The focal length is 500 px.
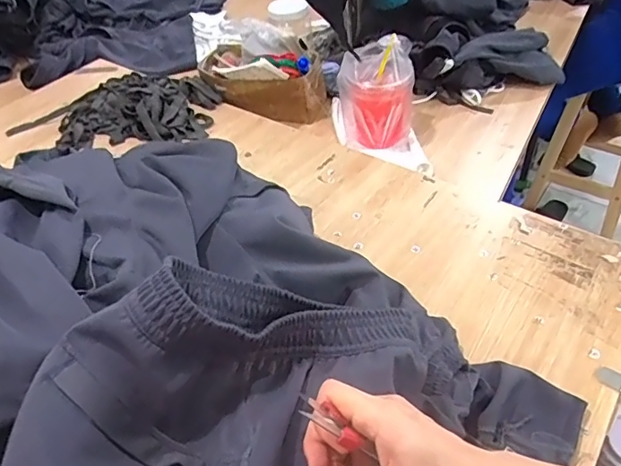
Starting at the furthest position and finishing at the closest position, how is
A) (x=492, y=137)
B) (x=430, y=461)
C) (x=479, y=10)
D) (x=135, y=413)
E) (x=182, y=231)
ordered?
(x=479, y=10) → (x=492, y=137) → (x=182, y=231) → (x=135, y=413) → (x=430, y=461)

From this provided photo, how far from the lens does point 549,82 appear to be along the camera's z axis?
996 mm

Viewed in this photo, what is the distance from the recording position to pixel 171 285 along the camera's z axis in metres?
0.323

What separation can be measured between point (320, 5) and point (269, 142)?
25.7 cm

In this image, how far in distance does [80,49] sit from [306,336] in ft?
3.526

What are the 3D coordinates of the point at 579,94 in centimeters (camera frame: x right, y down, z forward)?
(72.6, -37.4, 132.4)

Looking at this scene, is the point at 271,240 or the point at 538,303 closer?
the point at 271,240

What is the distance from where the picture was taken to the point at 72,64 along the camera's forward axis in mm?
1176

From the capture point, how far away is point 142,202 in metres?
0.447

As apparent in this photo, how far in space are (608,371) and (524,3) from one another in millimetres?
1035

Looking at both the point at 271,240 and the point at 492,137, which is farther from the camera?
the point at 492,137

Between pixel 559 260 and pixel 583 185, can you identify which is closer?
pixel 559 260

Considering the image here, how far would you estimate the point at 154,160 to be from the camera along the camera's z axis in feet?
1.580

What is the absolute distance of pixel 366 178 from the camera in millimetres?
790

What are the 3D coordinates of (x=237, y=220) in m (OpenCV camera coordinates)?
(-0.067, -0.012, 0.473)

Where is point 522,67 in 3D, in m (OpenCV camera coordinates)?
(0.427, -0.332, 0.991)

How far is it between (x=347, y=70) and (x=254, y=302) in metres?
0.569

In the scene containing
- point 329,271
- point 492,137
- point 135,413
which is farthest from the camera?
point 492,137

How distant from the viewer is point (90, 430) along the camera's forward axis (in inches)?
12.18

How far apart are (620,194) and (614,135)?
0.227m

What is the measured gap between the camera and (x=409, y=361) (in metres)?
0.377

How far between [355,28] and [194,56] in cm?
39.0

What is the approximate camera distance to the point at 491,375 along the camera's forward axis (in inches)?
20.80
